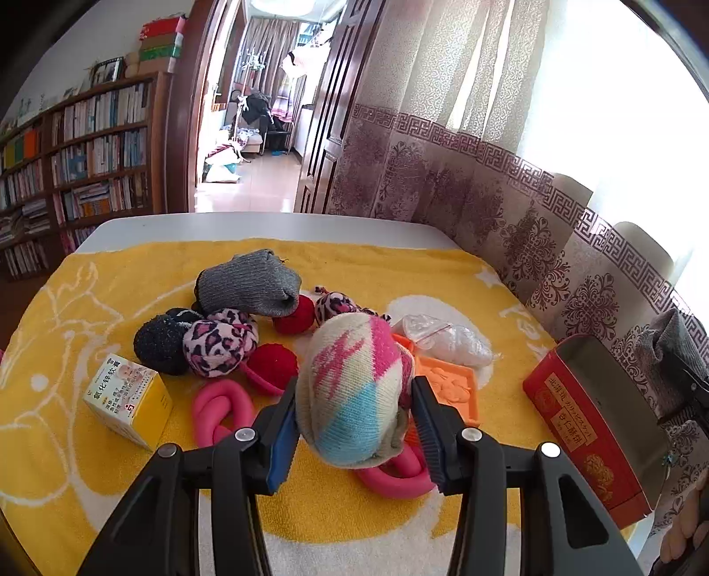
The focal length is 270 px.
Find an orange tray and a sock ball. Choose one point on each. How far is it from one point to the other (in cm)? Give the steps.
Orange tray: pixel (454, 384), depth ≈ 18.9 cm
Sock ball: pixel (301, 318), depth ≈ 24.4 cm
Difference in the image plane ≈ 13.2 cm
Depth difference = 24.4 - 18.9 = 5.5 cm
Distance = √(difference in the image plane² + depth difference²) = √(13.2² + 5.5²) = 14.3 cm
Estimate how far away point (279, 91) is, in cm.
299.7
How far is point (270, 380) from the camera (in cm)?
18.6
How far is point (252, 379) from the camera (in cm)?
18.0
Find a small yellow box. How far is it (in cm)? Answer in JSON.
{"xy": [146, 409], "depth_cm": 12.7}
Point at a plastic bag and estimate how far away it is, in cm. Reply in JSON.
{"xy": [444, 340], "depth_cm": 26.5}
